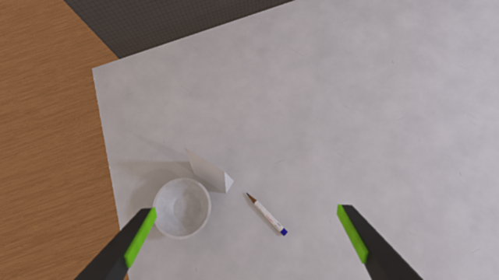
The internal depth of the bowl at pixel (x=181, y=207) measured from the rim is 3.2 cm.
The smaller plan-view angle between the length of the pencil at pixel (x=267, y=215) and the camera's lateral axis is 46 deg.
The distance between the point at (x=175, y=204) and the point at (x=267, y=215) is 17.5 cm.
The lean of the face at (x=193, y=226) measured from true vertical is 35 deg.
